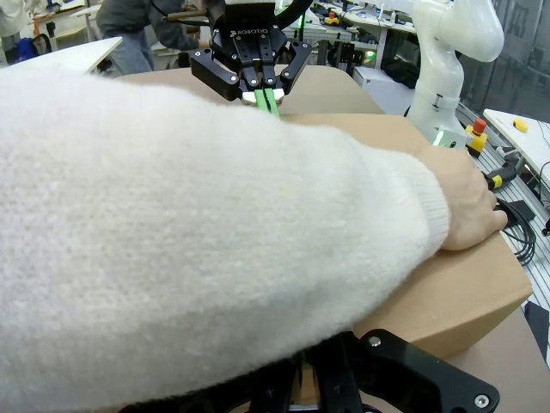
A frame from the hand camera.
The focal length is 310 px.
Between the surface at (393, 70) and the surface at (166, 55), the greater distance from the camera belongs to the surface at (166, 55).
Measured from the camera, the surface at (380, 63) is 2.07 m away.
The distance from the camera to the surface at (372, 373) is 0.09 m.
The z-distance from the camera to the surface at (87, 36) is 2.54 m.
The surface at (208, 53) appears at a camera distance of 0.27 m.
